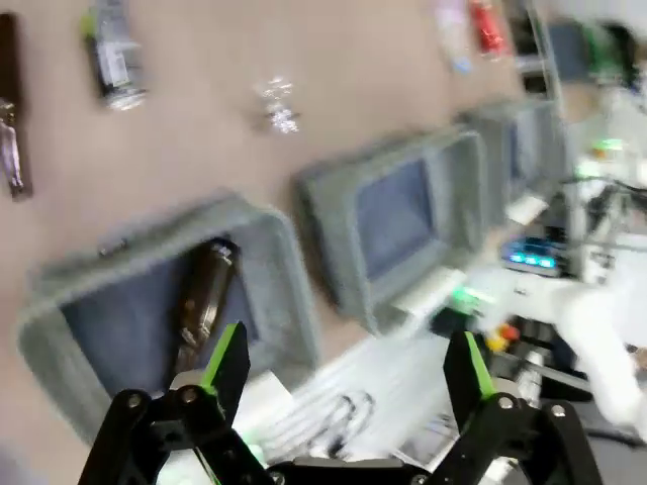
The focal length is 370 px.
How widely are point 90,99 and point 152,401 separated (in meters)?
0.360

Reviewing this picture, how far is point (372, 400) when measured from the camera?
0.819 m

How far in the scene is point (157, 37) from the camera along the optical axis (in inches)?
13.42

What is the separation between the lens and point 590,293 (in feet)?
2.183

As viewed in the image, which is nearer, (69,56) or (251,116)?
(69,56)

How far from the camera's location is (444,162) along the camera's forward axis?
22.50 inches

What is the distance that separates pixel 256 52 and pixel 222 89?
69 mm

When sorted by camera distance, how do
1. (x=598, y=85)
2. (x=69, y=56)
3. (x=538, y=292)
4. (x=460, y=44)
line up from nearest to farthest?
(x=69, y=56)
(x=460, y=44)
(x=538, y=292)
(x=598, y=85)

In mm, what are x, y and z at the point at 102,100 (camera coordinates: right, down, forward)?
(-237, -158, 321)

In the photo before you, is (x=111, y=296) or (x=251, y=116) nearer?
(x=111, y=296)

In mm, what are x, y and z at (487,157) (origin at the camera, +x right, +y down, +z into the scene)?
(293, -162, 597)

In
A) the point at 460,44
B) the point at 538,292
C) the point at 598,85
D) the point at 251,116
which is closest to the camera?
the point at 251,116

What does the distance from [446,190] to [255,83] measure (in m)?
0.358

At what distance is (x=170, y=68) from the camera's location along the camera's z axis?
1.172ft

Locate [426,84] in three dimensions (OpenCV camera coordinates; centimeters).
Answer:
(18.0, -28.7, 58.4)

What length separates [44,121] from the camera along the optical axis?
0.289m

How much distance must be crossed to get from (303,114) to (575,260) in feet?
5.732

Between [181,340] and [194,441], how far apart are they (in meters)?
0.338

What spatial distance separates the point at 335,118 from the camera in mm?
490

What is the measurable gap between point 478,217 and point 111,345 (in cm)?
56.8

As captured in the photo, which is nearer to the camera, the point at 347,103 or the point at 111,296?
the point at 111,296

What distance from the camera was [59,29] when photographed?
0.273m

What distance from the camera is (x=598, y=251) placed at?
59.18 inches
